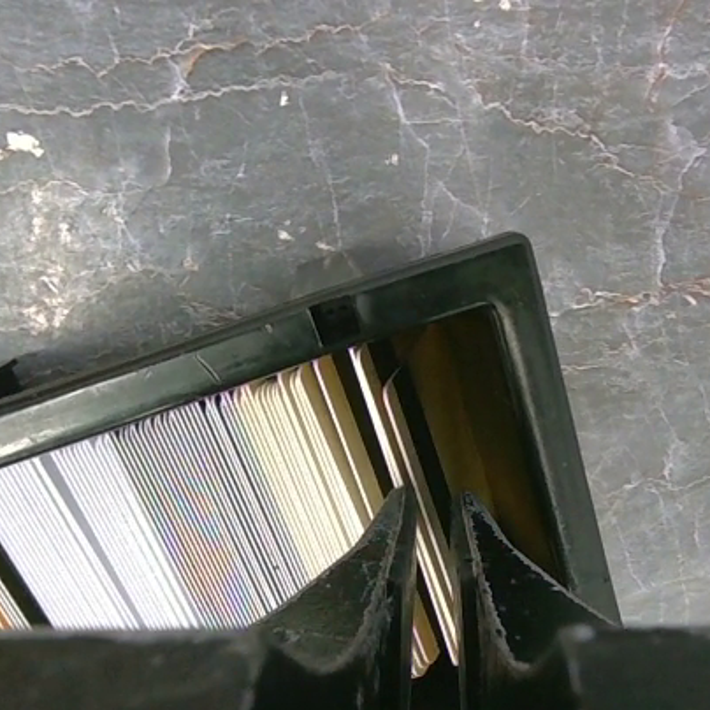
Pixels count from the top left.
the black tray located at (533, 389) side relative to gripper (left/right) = right
